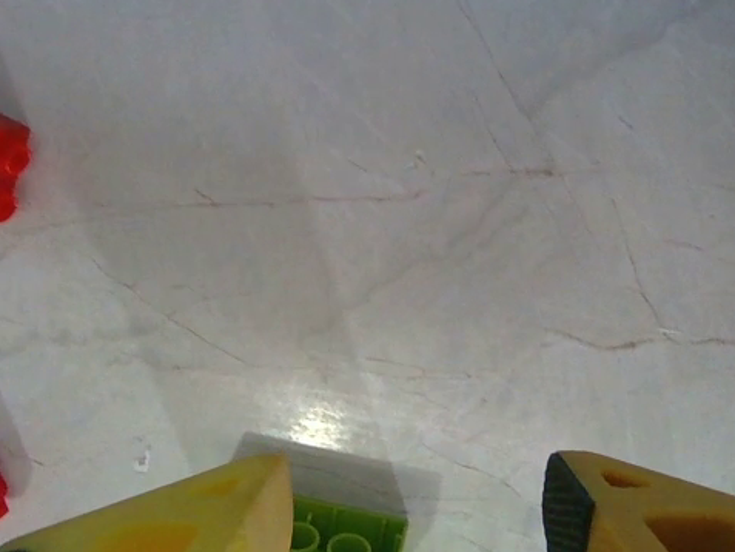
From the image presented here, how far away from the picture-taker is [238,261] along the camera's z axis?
0.18 metres

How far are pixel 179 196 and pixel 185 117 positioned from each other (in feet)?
0.07

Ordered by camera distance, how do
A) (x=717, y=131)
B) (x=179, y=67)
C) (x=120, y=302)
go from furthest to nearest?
(x=120, y=302), (x=179, y=67), (x=717, y=131)

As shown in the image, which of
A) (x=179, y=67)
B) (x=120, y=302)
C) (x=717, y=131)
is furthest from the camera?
(x=120, y=302)

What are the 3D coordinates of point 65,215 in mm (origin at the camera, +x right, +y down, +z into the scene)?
(-93, -19, 191)

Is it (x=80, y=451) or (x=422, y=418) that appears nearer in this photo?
(x=422, y=418)

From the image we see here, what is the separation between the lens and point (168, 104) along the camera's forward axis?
0.18 meters

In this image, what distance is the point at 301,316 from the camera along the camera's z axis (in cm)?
18.4

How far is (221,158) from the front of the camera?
0.580 ft

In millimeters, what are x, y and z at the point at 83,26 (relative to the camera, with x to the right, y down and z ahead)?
(-81, -71, 175)

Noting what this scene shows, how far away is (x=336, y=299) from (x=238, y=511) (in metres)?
0.11

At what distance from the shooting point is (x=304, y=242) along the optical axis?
0.18 metres

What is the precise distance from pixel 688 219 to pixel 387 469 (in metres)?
0.12

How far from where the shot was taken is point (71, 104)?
18.2 centimetres

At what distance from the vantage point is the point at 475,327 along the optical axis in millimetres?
174

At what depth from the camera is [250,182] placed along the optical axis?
0.18 m

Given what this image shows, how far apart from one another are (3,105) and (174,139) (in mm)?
55

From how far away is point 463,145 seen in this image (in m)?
0.16

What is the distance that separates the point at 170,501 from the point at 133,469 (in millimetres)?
148

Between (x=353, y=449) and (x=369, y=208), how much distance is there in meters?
0.08

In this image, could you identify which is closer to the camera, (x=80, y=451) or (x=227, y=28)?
(x=227, y=28)

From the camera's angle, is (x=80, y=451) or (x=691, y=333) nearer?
(x=691, y=333)

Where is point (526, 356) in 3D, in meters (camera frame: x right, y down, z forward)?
(0.046, 0.023, 0.173)
